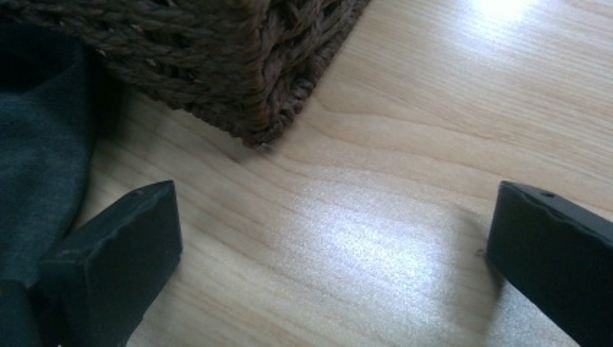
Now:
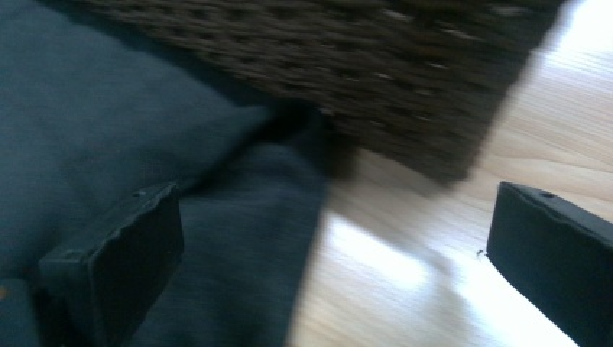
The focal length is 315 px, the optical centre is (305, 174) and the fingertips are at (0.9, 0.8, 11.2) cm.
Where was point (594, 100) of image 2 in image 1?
[440, 51]
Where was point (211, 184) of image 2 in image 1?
out of view
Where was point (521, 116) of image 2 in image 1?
[362, 67]
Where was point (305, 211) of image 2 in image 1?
[60, 185]
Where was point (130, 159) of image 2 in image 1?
out of view
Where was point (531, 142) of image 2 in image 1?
[370, 96]
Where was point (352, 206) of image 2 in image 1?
[146, 178]
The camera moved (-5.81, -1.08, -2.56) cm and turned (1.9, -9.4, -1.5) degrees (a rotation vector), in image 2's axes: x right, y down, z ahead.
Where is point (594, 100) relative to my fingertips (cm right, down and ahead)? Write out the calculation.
Same point in image 1: (440, 51)
Lens distortion: small
Without the rotation = (440, 51) rotated by (-1.9, 9.4, 1.5) degrees = (508, 57)
Disparity in x = 508 - 594 = -86 px
Pixels from centre = 508 - 305 = 203 px
Depth = (focal length * move right - pixels from centre * move ahead) / disparity = (315 * (-5.81) - 203 * (-2.56)) / (-86) = (-1830.15 - (-519.68)) / (-86) = -1310.47 / (-86) = 15.2 cm
Right of the camera: about 14.1 cm
Down from the camera: about -3.6 cm
Offset = (right, down, depth) - fingertips = (14.1, -3.6, 15.2) - (0.9, 0.8, 11.2) = (13.2, -4.4, 4.0) cm
Is that point where the fingertips would close? no
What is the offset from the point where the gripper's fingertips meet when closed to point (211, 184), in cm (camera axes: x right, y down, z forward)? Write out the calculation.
Same point in image 1: out of view, so can't triangulate
Depth by eye: about 13.7 cm
Right of the camera = (x - centre x) * depth / focal length = (211 - 305) * 13.7 / 315 = -4.1 cm
Down from the camera = (y - centre y) * depth / focal length = (184 - 174) * 13.7 / 315 = 0.4 cm
Offset = (right, down, depth) - fingertips = (-4.1, 0.4, 13.7) - (0.9, 0.8, 11.2) = (-5.0, -0.4, 2.5) cm
Is that point where the fingertips would close? no
